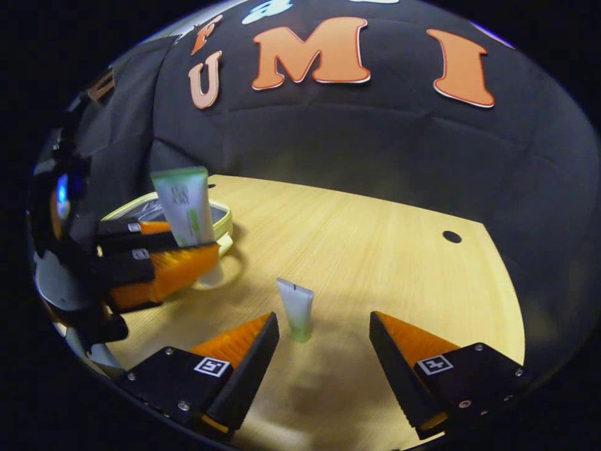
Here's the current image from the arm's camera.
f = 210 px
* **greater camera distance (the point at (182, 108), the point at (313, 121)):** the point at (182, 108)
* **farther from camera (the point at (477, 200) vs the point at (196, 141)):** the point at (196, 141)
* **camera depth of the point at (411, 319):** 0.219 m
